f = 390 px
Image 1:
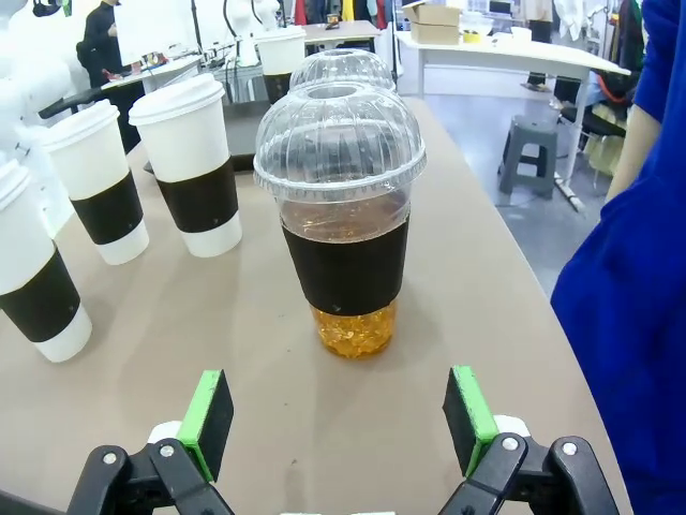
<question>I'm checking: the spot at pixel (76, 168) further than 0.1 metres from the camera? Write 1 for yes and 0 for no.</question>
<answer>1</answer>
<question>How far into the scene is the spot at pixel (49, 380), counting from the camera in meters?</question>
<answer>approximately 0.263 metres</answer>
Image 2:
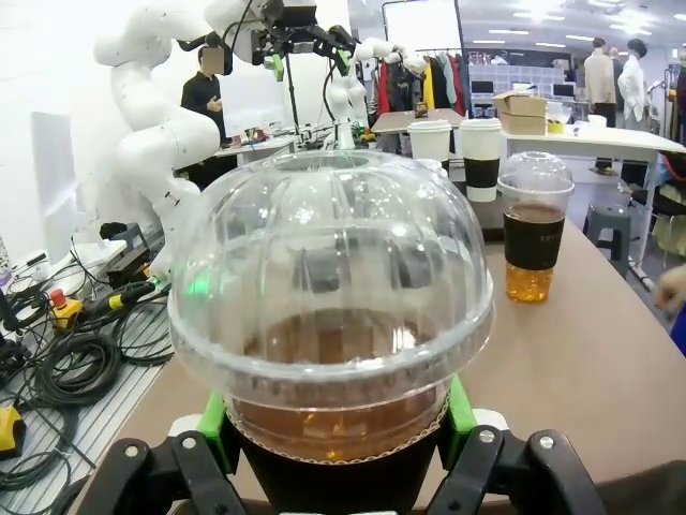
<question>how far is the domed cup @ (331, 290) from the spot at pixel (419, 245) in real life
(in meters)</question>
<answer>approximately 0.024 metres</answer>
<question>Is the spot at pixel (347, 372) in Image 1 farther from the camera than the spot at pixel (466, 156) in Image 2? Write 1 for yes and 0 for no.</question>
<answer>0</answer>
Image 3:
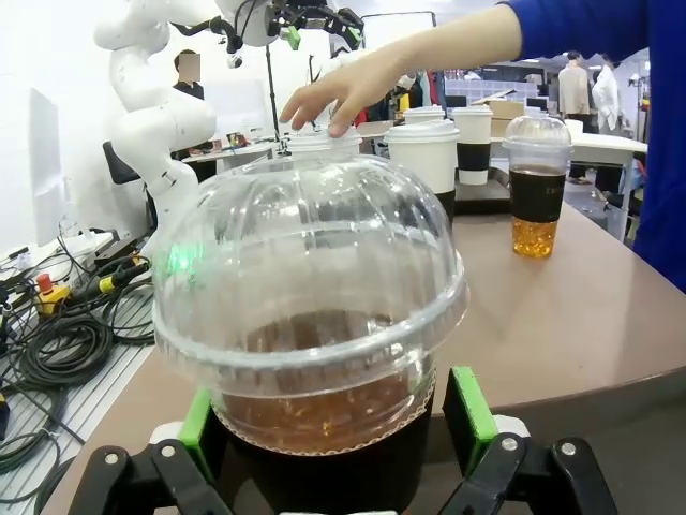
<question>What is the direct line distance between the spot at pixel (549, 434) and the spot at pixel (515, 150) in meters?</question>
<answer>approximately 0.329 metres</answer>
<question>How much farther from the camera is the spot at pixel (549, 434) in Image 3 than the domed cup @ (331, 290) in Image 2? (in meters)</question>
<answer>0.119 metres</answer>
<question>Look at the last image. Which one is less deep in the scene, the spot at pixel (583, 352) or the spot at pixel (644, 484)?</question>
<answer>the spot at pixel (644, 484)</answer>
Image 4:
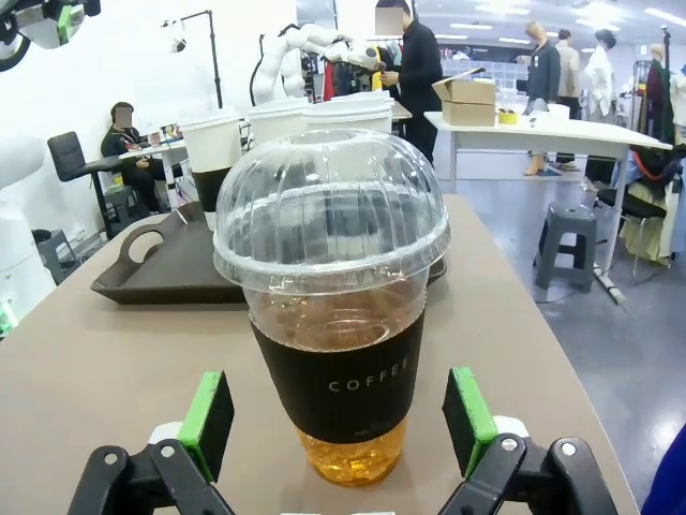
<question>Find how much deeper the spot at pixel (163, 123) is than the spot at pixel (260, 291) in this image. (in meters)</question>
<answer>approximately 1.757 metres</answer>
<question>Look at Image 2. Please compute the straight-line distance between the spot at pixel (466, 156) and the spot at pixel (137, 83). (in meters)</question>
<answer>approximately 0.764 metres</answer>
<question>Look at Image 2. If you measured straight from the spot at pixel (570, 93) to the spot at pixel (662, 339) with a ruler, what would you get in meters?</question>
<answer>approximately 5.973 metres</answer>
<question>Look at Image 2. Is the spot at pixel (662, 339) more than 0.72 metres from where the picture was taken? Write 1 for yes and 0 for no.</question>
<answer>0</answer>
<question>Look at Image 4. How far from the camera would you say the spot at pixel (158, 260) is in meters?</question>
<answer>approximately 0.473 metres</answer>
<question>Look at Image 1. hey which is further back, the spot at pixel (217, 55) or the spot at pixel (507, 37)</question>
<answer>the spot at pixel (217, 55)</answer>
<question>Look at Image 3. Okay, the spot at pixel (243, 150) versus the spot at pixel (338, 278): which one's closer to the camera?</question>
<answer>the spot at pixel (338, 278)</answer>
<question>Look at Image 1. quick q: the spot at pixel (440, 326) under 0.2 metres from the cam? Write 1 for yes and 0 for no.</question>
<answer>0</answer>
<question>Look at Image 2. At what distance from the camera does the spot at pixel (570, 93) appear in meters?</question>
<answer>approximately 4.712 metres</answer>
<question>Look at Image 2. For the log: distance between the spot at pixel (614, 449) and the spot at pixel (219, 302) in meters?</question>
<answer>approximately 0.324 metres</answer>
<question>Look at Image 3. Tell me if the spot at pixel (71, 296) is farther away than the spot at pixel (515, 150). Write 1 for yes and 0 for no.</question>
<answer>1</answer>
